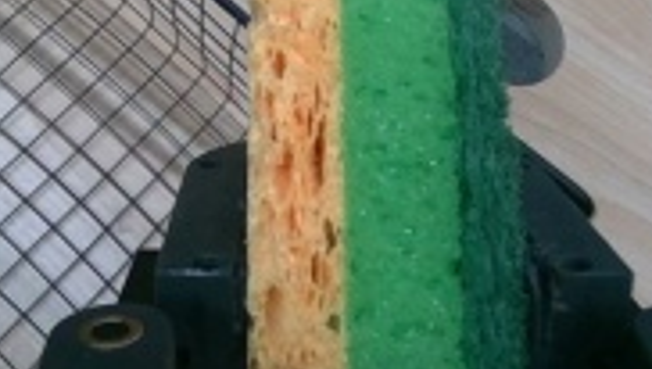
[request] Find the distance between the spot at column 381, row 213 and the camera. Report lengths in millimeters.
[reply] 74 mm
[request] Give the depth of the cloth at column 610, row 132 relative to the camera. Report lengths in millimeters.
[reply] I can't tell, because I don't see any cloth.
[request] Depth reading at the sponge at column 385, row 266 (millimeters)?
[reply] 73 mm
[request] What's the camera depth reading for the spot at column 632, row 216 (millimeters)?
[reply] 311 mm
